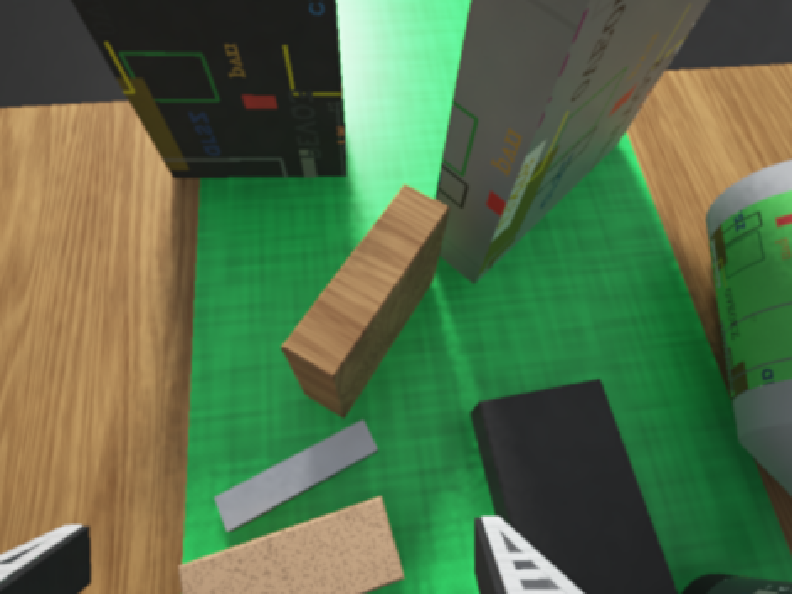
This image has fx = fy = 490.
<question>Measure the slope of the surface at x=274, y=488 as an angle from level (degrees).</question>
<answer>about 0°</answer>
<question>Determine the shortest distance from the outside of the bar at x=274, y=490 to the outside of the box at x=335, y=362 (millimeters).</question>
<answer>about 5 millimetres</answer>
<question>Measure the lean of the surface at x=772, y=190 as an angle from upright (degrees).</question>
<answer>about 38°</answer>
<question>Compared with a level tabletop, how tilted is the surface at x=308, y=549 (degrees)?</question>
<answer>about 0°</answer>
